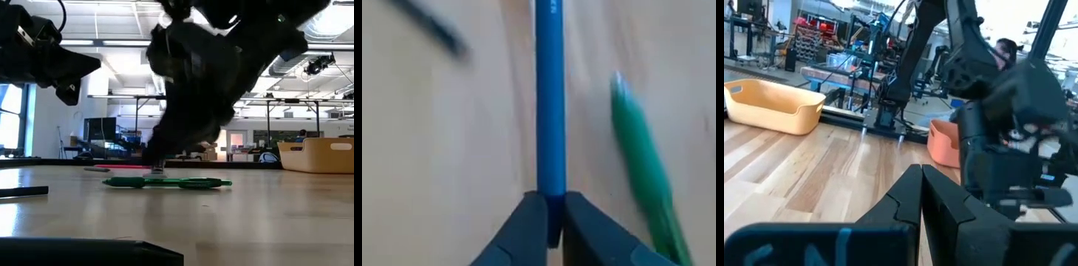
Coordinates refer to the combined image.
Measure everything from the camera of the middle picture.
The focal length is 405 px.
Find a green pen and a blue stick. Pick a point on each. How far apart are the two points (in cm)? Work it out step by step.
Green pen: at (646, 170), depth: about 12.7 cm
Blue stick: at (547, 66), depth: about 11.1 cm
Gap across the image: about 4.4 cm
Depth gap = 12.7 - 11.1 = 1.6 cm
Straight-line distance = sqrt(gap across the image^2 + depth gap^2) = sqrt(4.4^2 + 1.6^2) = 4.7 cm
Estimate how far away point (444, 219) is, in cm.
14.4
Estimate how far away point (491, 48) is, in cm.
16.5
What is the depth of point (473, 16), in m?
0.173
